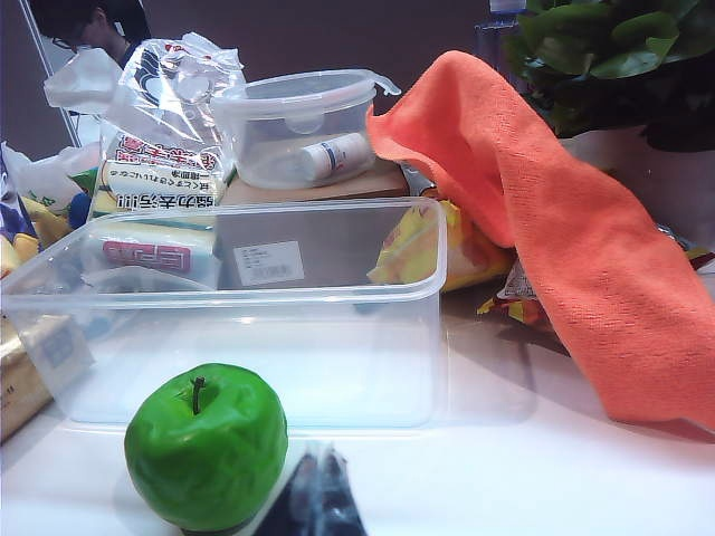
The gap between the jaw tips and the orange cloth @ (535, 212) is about 0.24m.
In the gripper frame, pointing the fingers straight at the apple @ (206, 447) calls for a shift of 0.06m to the left and 0.09m down.
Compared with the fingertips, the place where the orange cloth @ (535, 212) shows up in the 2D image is higher.
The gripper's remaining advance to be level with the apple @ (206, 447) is 0.10m.
